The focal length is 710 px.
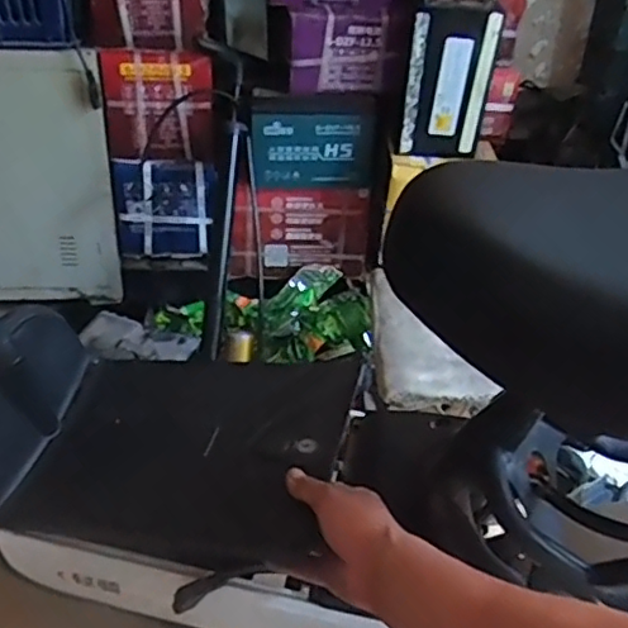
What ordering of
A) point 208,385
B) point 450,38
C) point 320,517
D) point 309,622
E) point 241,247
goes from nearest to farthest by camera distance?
point 320,517
point 309,622
point 208,385
point 450,38
point 241,247

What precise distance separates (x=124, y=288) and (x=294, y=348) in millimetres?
370

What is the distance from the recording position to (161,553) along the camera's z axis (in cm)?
71.1

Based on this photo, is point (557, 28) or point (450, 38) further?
point (557, 28)

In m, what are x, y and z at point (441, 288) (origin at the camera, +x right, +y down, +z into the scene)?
(0.082, -0.017, 0.459)

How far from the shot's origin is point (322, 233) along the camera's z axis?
1371 mm

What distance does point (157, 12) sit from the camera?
113.4 cm

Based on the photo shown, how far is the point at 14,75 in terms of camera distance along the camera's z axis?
45.82 inches

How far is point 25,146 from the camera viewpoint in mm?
1235

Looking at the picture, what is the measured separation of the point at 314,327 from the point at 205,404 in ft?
1.850

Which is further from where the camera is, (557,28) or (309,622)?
(557,28)

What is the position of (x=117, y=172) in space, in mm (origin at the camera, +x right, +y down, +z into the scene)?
(-358, -256, 1284)

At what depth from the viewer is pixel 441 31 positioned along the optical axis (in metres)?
1.070

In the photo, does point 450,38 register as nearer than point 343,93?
Yes

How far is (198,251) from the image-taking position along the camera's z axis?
138.1 centimetres

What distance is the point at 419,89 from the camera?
113.1cm

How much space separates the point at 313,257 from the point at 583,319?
0.983m

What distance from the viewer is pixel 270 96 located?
1.186 meters

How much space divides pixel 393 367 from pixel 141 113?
2.117 ft

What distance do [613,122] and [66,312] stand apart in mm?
1209

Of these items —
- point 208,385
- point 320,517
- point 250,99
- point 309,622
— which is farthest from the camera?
point 250,99

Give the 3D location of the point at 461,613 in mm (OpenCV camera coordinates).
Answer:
(94, 191, 455)

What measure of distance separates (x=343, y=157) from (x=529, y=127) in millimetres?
346
